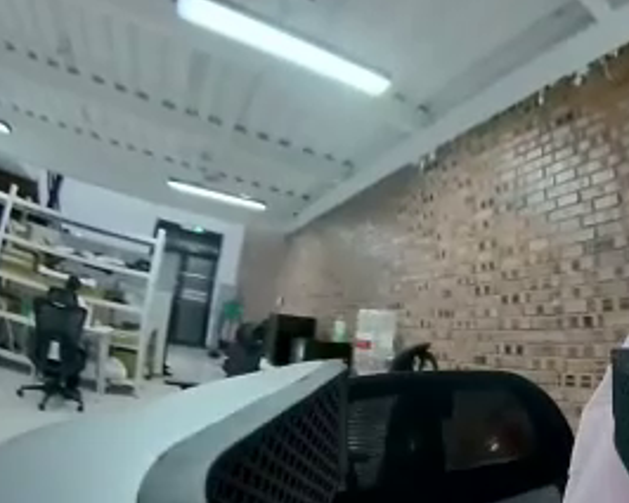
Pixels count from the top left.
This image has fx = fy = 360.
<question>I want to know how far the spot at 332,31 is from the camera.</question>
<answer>The depth is 2.13 m.</answer>
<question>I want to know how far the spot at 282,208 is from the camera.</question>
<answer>The depth is 5.28 m.</answer>
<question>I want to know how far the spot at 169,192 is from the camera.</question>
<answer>The depth is 5.07 m.</answer>
